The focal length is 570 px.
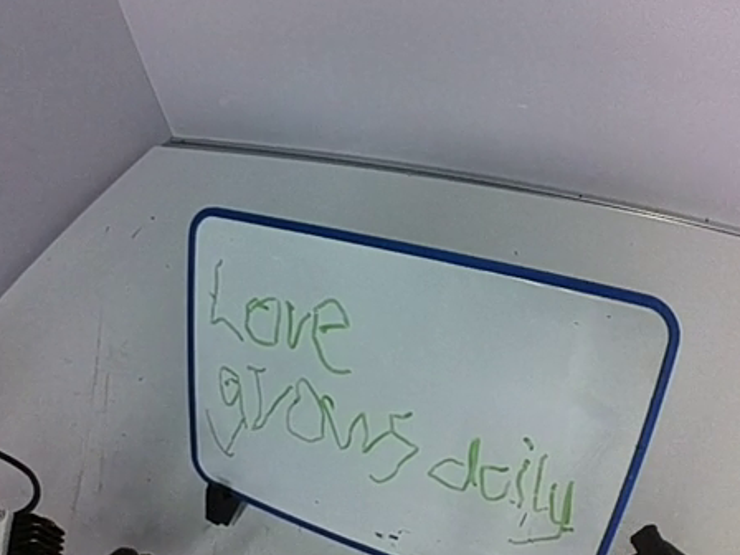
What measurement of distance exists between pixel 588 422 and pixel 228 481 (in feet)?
0.858

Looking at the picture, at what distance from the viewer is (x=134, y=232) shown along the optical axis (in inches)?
28.67

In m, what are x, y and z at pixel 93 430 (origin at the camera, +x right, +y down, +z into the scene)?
(-0.273, 0.147, 0.500)

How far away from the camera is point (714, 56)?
0.450m

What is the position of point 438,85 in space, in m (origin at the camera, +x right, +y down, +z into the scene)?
(0.080, -0.228, 0.643)

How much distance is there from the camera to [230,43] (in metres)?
0.751

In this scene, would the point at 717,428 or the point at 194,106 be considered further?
the point at 194,106

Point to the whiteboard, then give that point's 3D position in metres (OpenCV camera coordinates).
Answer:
[501,349], at (0.069, 0.038, 0.293)

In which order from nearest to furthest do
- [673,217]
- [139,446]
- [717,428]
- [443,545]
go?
[443,545] < [717,428] < [139,446] < [673,217]

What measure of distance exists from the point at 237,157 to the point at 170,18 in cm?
24.5

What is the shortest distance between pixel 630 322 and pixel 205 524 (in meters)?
0.350

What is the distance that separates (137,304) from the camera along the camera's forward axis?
2.026ft

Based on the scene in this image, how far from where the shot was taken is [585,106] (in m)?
0.568

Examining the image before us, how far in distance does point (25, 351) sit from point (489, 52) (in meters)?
0.642

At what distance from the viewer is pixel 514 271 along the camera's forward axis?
11.05 inches

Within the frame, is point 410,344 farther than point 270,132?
No

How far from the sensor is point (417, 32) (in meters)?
0.605

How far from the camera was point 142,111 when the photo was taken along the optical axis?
2.960ft
